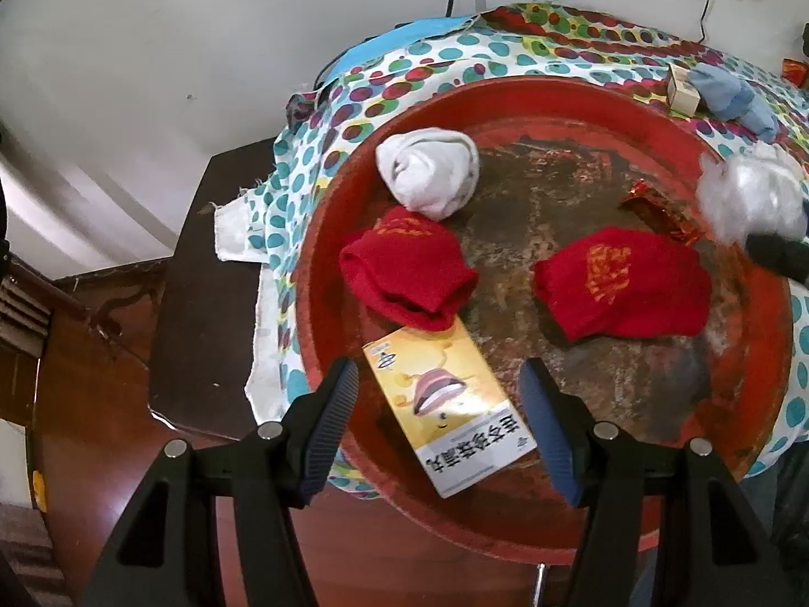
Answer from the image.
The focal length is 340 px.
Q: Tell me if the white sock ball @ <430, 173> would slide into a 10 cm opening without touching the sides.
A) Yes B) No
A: A)
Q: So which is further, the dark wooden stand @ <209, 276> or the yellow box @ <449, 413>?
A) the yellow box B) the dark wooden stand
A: B)
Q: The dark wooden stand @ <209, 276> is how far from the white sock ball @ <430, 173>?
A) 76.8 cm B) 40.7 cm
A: B)
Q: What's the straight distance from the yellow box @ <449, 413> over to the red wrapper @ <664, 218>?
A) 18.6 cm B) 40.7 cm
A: A)
